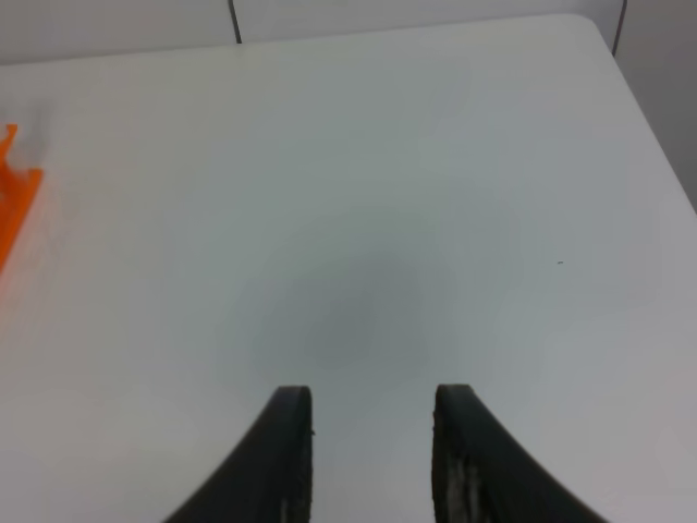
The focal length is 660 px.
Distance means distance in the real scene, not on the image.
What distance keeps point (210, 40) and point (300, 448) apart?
2.184 feet

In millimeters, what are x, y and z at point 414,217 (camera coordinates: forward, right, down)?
(520, 50, -36)

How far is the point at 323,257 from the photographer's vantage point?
1.632 ft

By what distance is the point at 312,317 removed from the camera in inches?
18.13

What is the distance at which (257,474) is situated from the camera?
8.6cm

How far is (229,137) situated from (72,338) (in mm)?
230

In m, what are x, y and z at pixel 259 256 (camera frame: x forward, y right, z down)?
(0.501, -0.069, -0.005)

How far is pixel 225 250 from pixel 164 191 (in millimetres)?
91

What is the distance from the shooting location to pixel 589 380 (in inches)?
16.38

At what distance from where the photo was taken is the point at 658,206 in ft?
1.687

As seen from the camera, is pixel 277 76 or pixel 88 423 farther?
pixel 277 76

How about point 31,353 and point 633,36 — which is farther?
point 633,36

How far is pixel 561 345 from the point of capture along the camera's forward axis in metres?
0.434

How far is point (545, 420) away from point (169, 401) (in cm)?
23.3

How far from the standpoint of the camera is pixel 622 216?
50.9 cm

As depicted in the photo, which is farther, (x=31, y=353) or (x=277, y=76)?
(x=277, y=76)

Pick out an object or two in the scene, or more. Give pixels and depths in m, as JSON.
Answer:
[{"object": "bare white worktop", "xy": [414, 196], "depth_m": 0.536}]

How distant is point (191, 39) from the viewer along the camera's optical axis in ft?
2.277
